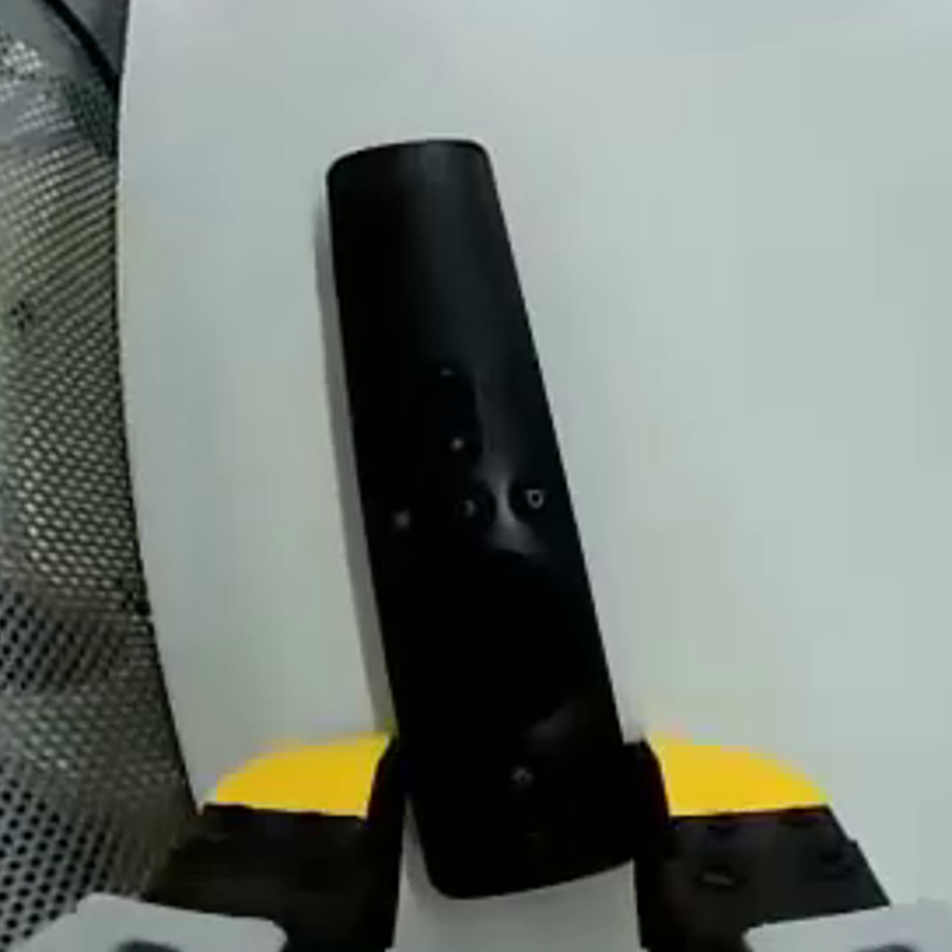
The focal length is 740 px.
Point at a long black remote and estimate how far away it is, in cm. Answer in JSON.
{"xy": [519, 775], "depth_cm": 10.9}
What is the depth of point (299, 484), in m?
0.14
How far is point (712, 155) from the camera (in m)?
0.17
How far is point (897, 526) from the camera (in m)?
0.14
